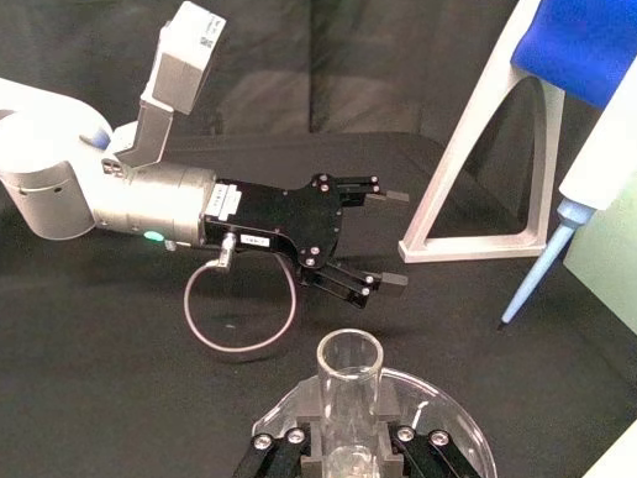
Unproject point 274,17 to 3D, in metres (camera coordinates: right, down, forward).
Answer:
(-0.061, -0.310, 0.678)

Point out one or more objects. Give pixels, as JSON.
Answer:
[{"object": "test tube", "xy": [349, 402]}]

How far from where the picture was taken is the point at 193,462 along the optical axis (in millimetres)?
311

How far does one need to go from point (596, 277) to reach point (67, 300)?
2.740 feet

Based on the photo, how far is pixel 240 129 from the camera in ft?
2.532

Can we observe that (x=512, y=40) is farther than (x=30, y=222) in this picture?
Yes

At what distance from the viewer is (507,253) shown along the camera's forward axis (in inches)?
20.95

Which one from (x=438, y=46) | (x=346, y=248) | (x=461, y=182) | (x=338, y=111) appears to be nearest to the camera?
(x=346, y=248)

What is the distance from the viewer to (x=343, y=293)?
34.1 cm

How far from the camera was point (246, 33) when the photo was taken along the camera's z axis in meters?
0.684

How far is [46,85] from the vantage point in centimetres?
67.8

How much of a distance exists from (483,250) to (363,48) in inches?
14.91

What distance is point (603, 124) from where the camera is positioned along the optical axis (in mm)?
272

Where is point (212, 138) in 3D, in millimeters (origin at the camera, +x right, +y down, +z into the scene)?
(-166, -157, 760)

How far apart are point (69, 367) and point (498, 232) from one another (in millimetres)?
462

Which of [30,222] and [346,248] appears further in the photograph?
[346,248]

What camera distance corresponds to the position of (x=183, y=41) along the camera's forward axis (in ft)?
0.769

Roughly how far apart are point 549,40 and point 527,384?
10.53 inches
